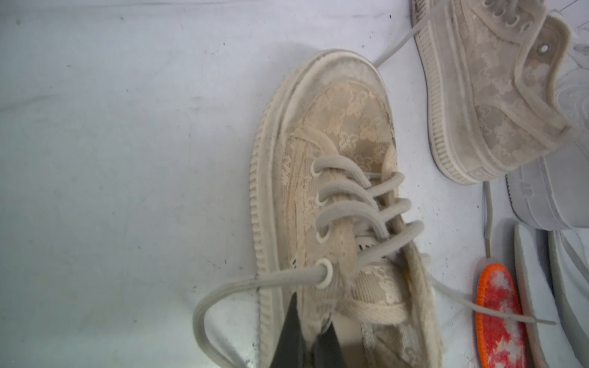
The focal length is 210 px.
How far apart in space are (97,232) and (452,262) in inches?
11.06

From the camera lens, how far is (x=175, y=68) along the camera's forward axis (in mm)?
134

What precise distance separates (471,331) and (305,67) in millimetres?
271

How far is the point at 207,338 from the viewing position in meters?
0.12

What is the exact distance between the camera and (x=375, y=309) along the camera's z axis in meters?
0.08

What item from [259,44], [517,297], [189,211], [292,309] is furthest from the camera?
[517,297]

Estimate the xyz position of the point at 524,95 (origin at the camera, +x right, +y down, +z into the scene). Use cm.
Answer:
(17.4, -6.5, 16.0)

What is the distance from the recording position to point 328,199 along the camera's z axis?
8.9 cm

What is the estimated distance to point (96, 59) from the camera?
0.12 metres

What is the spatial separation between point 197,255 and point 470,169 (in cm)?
24.3

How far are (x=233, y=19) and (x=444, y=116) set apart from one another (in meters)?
0.21

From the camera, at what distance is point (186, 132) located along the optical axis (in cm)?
13.2

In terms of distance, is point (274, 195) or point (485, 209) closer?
point (274, 195)

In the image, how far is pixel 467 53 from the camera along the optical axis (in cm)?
19.1

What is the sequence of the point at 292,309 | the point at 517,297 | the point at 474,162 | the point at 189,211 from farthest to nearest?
the point at 517,297, the point at 474,162, the point at 189,211, the point at 292,309

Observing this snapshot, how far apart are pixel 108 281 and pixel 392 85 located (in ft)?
0.84

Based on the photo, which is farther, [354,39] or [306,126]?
[354,39]

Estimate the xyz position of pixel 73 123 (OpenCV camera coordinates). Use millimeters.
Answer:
(-124, -31, 112)

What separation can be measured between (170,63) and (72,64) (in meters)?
0.05

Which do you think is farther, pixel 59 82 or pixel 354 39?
pixel 354 39

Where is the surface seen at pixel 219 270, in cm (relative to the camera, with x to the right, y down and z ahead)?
(-5.1, 5.0, 12.9)

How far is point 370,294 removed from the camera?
3.28 inches

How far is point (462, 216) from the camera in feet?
0.72
